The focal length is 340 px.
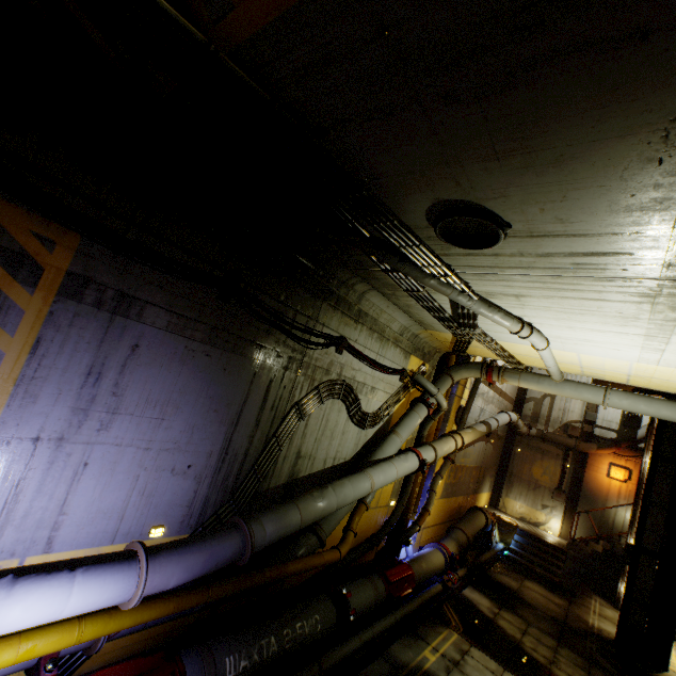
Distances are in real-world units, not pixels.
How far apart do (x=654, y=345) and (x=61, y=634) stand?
8665mm

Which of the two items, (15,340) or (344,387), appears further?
(344,387)

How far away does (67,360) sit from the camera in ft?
12.8

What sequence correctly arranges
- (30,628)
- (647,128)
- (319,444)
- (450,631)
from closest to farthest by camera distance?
(647,128), (30,628), (319,444), (450,631)

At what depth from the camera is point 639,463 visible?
54.2 ft

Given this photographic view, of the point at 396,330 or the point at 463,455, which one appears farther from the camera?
the point at 463,455

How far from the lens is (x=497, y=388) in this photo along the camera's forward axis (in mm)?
17225

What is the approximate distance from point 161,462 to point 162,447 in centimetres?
23

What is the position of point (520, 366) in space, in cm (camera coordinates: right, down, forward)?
(503, 79, 943)

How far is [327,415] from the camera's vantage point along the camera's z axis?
24.8ft

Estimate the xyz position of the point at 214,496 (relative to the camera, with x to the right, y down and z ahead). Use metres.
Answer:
(-2.06, 2.65, 5.69)

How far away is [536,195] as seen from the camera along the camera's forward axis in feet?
10.4

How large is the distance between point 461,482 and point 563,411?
27.0ft

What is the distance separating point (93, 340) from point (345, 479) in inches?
194

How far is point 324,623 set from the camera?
6.52 m

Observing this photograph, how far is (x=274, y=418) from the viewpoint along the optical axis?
21.0 feet

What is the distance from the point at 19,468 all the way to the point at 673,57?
636 cm

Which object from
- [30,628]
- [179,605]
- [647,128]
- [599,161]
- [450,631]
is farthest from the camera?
[450,631]

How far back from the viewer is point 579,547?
50.5 feet

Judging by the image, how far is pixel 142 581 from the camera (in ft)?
12.0

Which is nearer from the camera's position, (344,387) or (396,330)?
(344,387)

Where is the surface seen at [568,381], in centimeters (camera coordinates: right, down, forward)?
(625, 118, 928)

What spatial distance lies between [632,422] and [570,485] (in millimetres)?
4348
